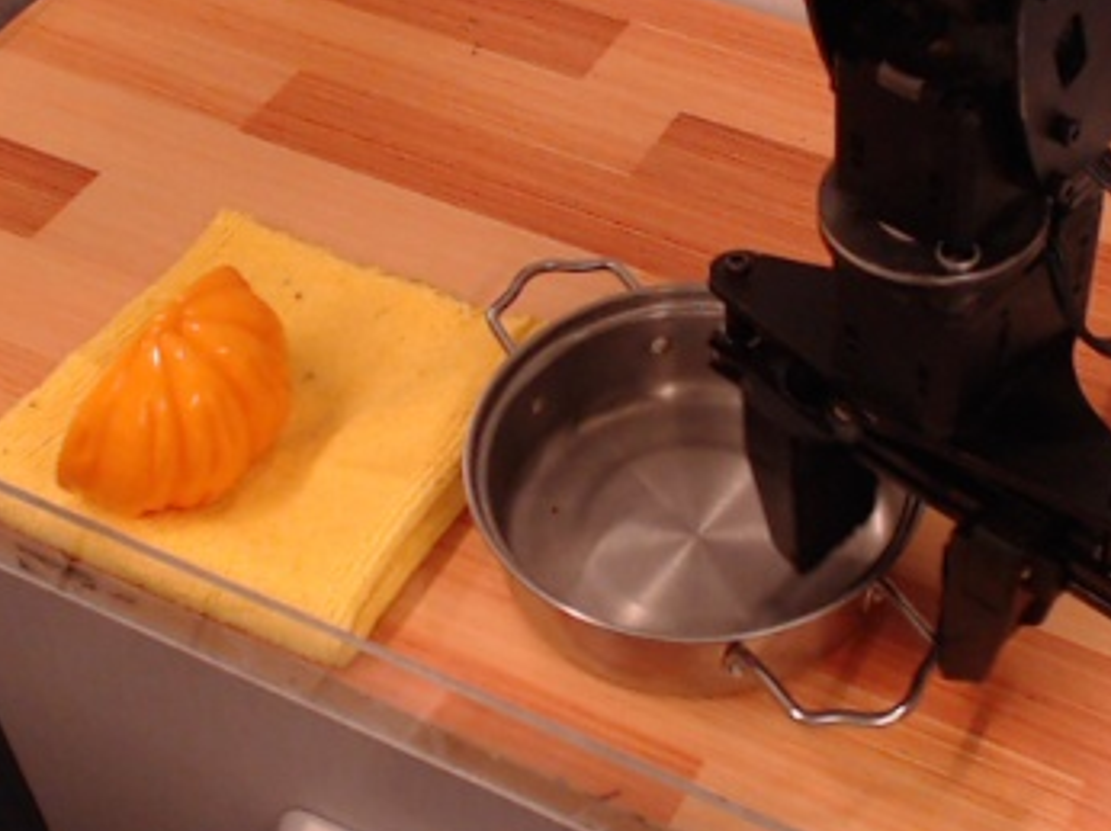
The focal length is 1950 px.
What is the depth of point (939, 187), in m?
0.317
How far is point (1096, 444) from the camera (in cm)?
35.6
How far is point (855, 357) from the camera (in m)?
0.362
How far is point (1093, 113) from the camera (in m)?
0.316
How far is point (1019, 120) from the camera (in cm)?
29.9
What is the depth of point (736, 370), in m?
0.408
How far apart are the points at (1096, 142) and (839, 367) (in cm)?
7.0
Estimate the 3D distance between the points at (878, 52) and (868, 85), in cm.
0.5
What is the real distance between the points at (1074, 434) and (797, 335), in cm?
5.6
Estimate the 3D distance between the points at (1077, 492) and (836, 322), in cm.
5.3
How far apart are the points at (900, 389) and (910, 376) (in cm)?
0.5
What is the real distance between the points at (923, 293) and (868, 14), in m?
0.047
